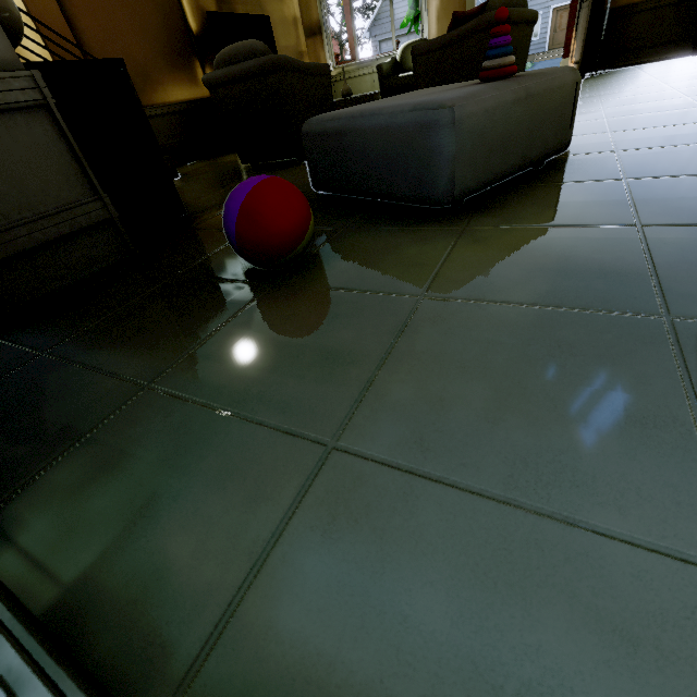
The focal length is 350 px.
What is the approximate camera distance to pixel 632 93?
3061 millimetres

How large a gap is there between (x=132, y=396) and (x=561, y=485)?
2.76ft

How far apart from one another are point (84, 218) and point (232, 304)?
33.9 inches

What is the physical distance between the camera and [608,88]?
356 cm

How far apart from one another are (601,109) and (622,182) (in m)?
2.01

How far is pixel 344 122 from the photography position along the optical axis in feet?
4.92

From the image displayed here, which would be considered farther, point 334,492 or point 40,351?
point 40,351

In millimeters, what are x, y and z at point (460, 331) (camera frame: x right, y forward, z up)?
(247, 771, 37)

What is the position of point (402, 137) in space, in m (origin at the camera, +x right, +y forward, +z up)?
(0.20, 1.29, 0.78)

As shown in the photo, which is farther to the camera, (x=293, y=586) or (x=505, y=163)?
(x=505, y=163)

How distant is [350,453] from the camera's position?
57 cm

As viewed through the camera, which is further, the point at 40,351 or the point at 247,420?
the point at 40,351

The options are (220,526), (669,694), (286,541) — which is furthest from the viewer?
(220,526)

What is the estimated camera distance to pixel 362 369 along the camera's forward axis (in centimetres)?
73

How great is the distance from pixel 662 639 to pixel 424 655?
228mm

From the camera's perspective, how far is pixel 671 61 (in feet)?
15.2

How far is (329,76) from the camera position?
3.17 metres

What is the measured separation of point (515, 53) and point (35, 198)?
13.0 feet

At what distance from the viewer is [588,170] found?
5.02 feet

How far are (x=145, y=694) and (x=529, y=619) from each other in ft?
1.35

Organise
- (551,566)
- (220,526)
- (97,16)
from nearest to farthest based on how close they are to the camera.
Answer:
(551,566) < (220,526) < (97,16)

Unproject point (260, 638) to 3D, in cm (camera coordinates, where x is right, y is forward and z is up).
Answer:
(-10, 39, -32)

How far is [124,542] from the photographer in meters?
0.51
